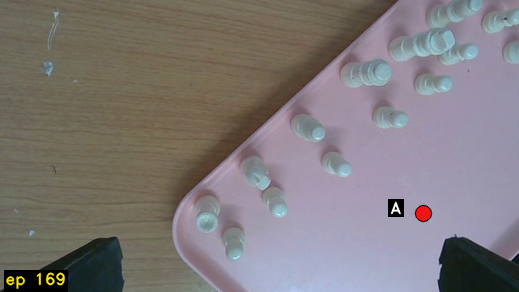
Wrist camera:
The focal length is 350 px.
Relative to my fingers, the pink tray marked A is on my right.
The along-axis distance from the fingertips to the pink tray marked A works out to 150 mm.
